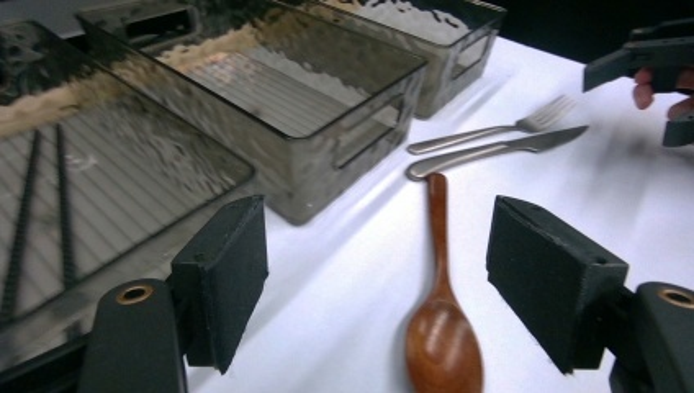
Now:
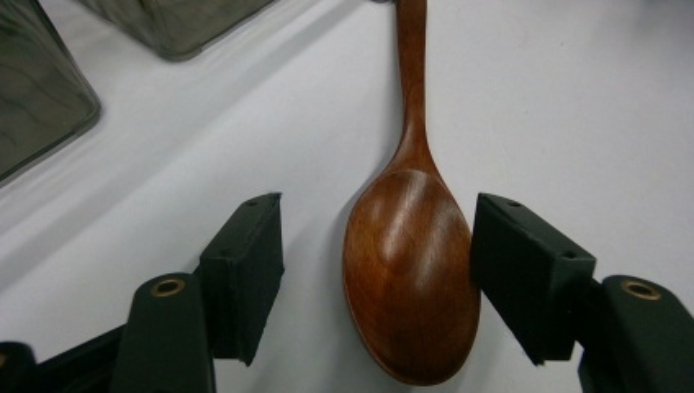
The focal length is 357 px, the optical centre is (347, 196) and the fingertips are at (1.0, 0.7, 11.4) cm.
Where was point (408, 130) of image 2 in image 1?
[438, 274]
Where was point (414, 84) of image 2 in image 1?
[440, 243]
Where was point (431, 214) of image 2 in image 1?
[454, 327]
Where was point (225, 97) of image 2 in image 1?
[327, 249]
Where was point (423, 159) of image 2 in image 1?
[447, 293]
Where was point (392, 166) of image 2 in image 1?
[430, 297]
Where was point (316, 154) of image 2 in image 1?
[383, 287]
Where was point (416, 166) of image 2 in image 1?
[444, 297]
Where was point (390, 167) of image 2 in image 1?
[429, 298]
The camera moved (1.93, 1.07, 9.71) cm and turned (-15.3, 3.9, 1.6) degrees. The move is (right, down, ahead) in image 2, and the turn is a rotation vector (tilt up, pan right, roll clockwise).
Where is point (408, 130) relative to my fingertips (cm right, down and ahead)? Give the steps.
Same point in image 1: (438, 274)
Lens distortion: small
Corrected for the turn = (438, 274) rotated by (15.3, -3.9, -1.6) degrees = (412, 175)
Parallax in y = 175 − 130 = 45 px
Pixels from centre = 175 − 196 = -21 px
Depth = (focal length × move down − pixels from centre × move ahead) / parallax = (357 × 1.07 − (-21) × 9.71) / 45 = (381.99 − (-203.91)) / 45 = 585.9 / 45 = 13.0 cm
Right of the camera = (x − centre x) × depth / focal length = (408 − 347) × 13.0 / 357 = 2.2 cm
Down from the camera = (y − centre y) × depth / focal length = (130 − 196) × 13.0 / 357 = -2.4 cm
Offset = (right, down, depth) − fingertips = (2.2, -2.4, 13.0) − (1.0, 0.7, 11.4) = (1.2, -3.1, 1.6) cm
Between the fingers? no
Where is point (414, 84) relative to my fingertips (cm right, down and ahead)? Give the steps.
Same point in image 1: (440, 243)
Lens distortion: small
Corrected for the turn = (440, 243) rotated by (15.3, -3.9, -1.6) degrees = (414, 145)
Parallax in y = 145 − 84 = 61 px
Pixels from centre = 145 − 196 = -51 px
Depth = (focal length × move down − pixels from centre × move ahead) / parallax = (357 × 1.07 − (-51) × 9.71) / 61 = (381.99 − (-495.21)) / 61 = 877.2 / 61 = 14.4 cm
Right of the camera = (x − centre x) × depth / focal length = (414 − 347) × 14.4 / 357 = 2.7 cm
Down from the camera = (y − centre y) × depth / focal length = (84 − 196) × 14.4 / 357 = -4.5 cm
Offset = (right, down, depth) − fingertips = (2.7, -4.5, 14.4) − (1.0, 0.7, 11.4) = (1.7, -5.2, 3.0) cm
Between the fingers? no
